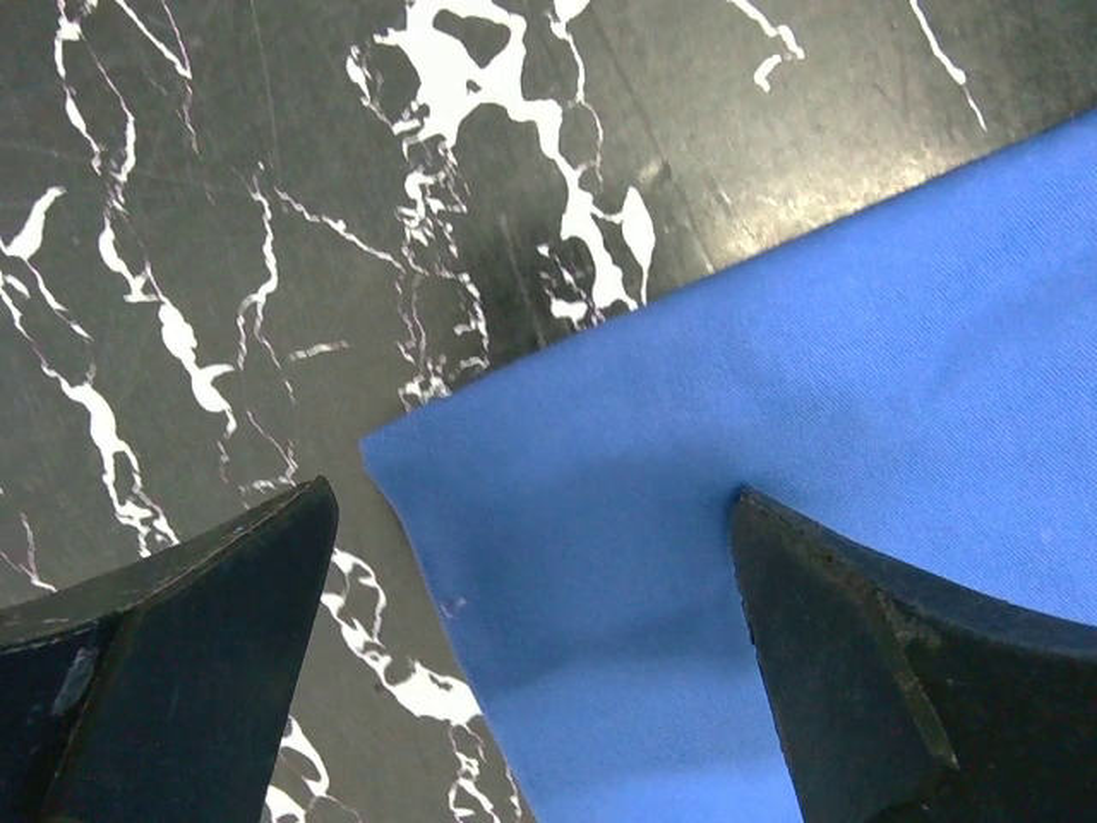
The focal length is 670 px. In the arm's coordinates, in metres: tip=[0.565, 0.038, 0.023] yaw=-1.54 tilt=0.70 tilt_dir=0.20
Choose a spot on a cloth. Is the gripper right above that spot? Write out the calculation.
Cloth: pixel (888, 372)
Where the gripper would land: (534, 489)
Offset right in the picture ≈ 0.075 m
Offset up in the picture ≈ 0.030 m
Picture right, in the arm's axes = (cos(yaw), sin(yaw)) = (cos(-1.54), sin(-1.54)) = (0.031, -1.000)
Picture up, in the arm's axes = (-sin(yaw), cos(yaw)) = (1.000, 0.031)
Move = offset right × picture right + offset up × picture up = 0.075 × (0.031, -1.000) + 0.030 × (1.000, 0.031) = (0.032, -0.074) m
New position = tip + move = (0.565, 0.038) + (0.032, -0.074) = (0.597, -0.036) m
Length of the move = √(0.032² + (-0.074)²) = 0.081 m
Lined up (within 0.02 m)? 0.081 ≥ 0.02, so no
